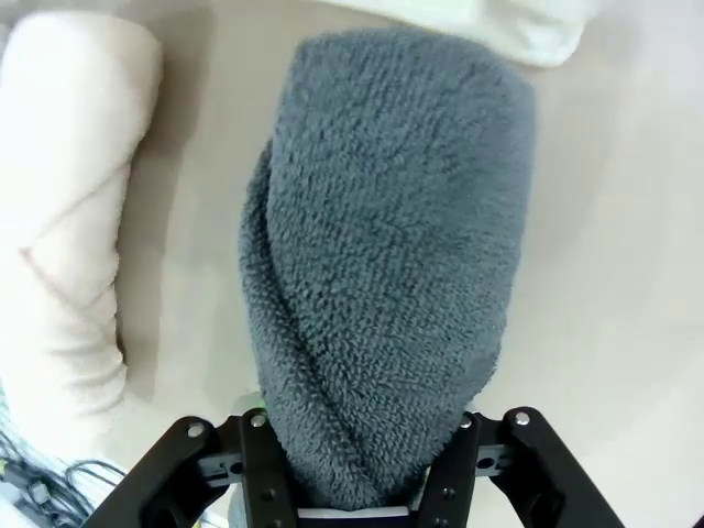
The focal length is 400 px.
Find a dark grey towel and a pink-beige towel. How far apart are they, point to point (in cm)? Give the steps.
Dark grey towel: pixel (385, 254), depth ≈ 9.3 cm
Pink-beige towel: pixel (72, 219), depth ≈ 12.9 cm
Offset in the image plane ≈ 11.9 cm
Depth offset = 12.9 - 9.3 = 3.6 cm
Straight-line distance = sqrt(offset in the image plane^2 + depth offset^2) = sqrt(11.9^2 + 3.6^2) = 12.4 cm
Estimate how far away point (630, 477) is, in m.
0.193
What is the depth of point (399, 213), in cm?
9.2
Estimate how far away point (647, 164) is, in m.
0.147
